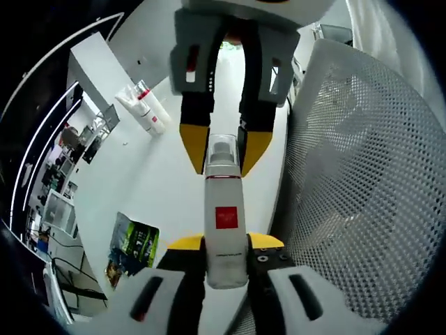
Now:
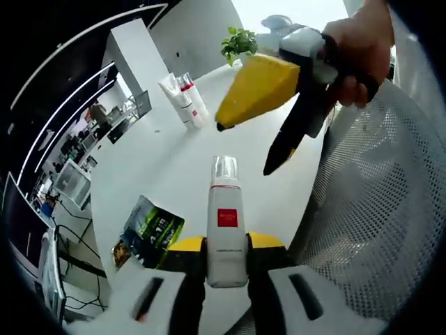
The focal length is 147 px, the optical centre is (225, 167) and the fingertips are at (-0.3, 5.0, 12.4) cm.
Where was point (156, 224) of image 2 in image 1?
[136, 238]
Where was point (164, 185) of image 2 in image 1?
[137, 197]
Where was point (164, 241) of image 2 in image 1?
[145, 253]
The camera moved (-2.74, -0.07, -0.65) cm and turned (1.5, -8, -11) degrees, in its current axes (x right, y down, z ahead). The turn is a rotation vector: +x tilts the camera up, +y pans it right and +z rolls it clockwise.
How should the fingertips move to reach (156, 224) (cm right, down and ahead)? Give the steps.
Match in image 1: (136, 238)
Lens distortion: too large to triangulate
Depth ≈ 23.6 cm
Right of the camera ≈ -12.8 cm
Down from the camera ≈ 10.4 cm
Offset = (right, down, depth) − fingertips = (-12.8, 10.4, 23.6) − (-0.3, 5.0, 12.4) = (-12.5, 5.4, 11.2) cm
Between the fingers? no
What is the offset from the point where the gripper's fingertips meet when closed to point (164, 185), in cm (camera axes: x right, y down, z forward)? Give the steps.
Match in image 1: (137, 197)
Lens distortion: too large to triangulate
Depth ≈ 30.5 cm
Right of the camera ≈ -13.7 cm
Down from the camera ≈ 3.9 cm
Offset = (right, down, depth) − fingertips = (-13.7, 3.9, 30.5) − (-0.3, 5.0, 12.4) = (-13.4, -1.1, 18.1) cm
Between the fingers? no
